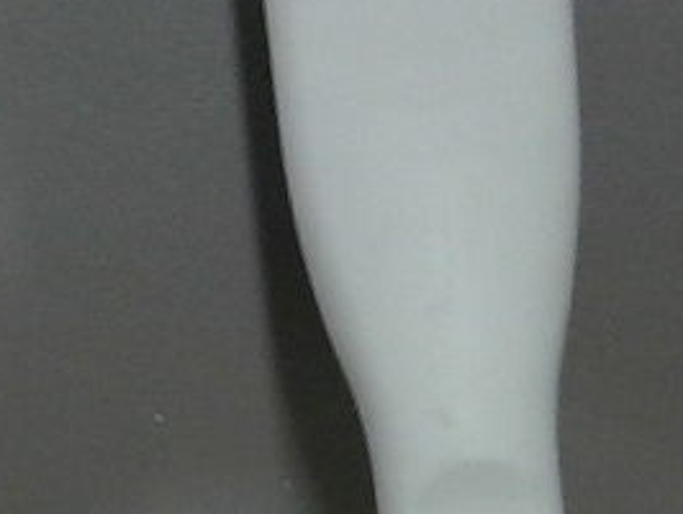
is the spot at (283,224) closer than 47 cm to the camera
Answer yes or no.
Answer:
Yes
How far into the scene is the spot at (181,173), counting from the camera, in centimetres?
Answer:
20.5
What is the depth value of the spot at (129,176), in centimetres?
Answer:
20.4
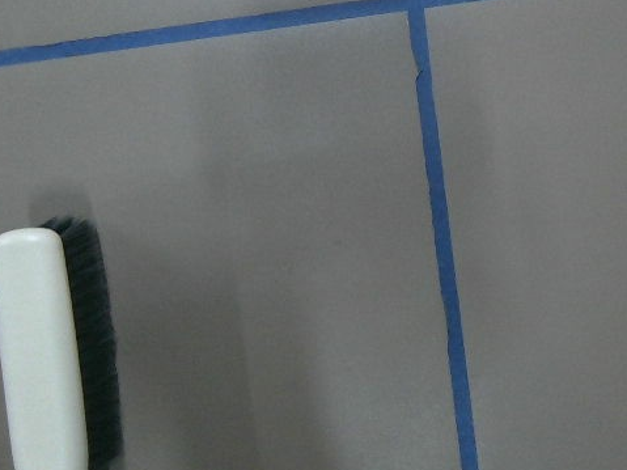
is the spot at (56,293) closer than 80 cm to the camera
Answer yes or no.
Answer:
Yes
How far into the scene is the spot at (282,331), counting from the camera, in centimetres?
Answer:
36.7
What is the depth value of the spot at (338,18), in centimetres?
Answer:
35.7
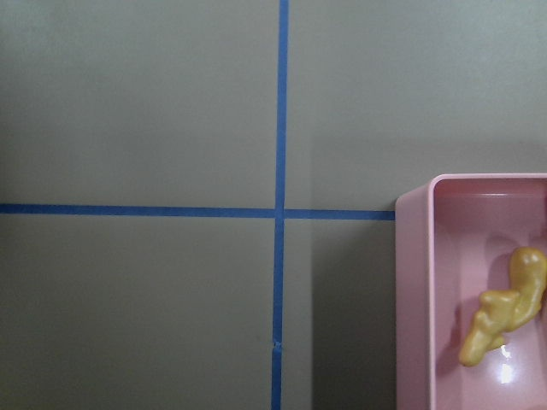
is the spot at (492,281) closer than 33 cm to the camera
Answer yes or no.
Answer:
No
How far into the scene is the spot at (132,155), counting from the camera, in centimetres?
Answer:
40.8
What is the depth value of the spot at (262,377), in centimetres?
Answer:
40.4
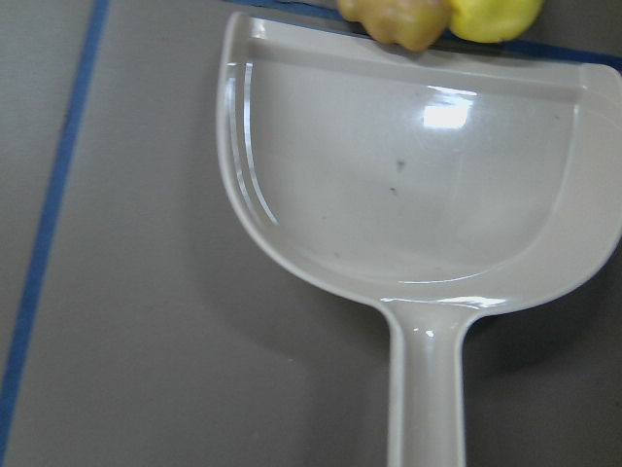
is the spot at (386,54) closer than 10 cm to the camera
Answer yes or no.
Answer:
No
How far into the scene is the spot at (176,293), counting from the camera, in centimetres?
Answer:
25.9
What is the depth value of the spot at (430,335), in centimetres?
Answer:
23.1
